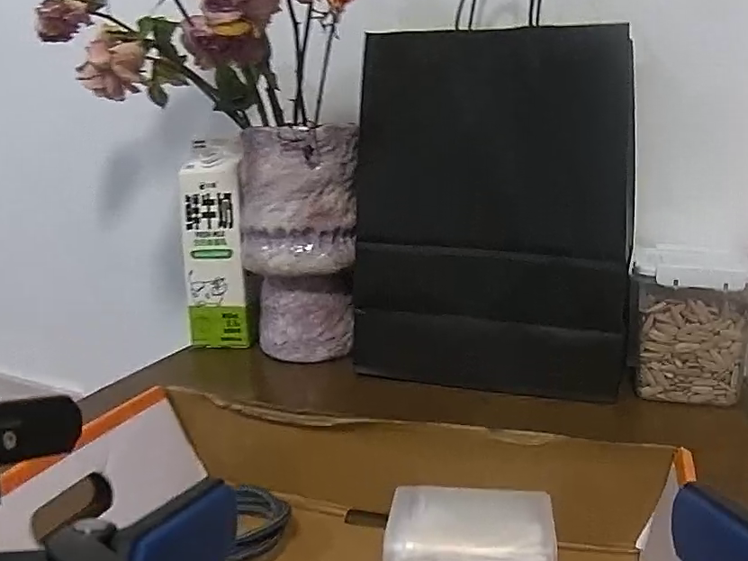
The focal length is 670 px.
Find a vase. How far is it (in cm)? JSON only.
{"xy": [298, 174], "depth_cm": 62.2}
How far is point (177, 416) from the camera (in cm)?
42.1
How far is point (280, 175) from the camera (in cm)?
62.2
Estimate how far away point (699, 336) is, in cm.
55.5
